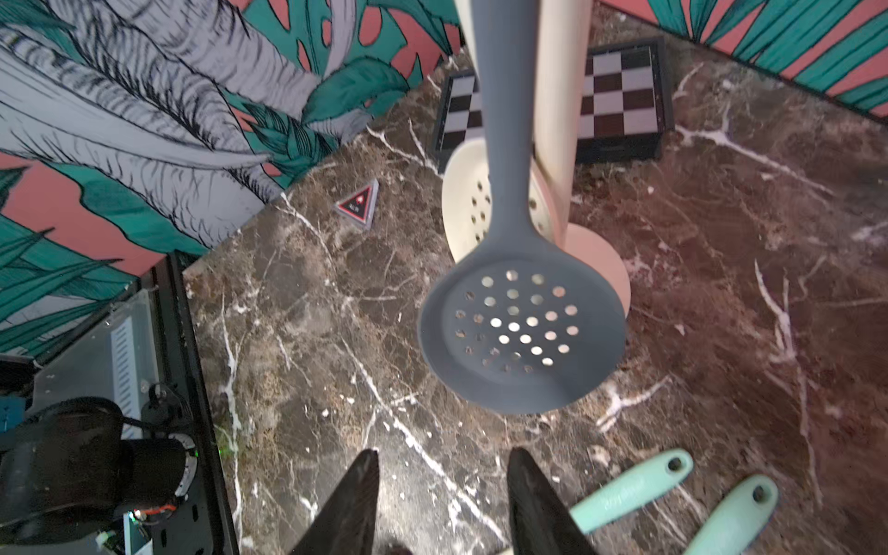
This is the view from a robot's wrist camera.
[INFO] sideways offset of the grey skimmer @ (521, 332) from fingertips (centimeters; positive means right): 3.8
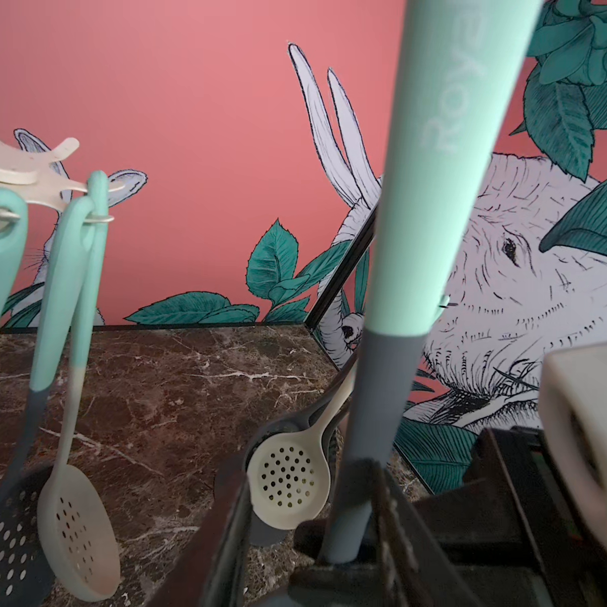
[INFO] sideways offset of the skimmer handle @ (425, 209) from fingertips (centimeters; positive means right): 1.9
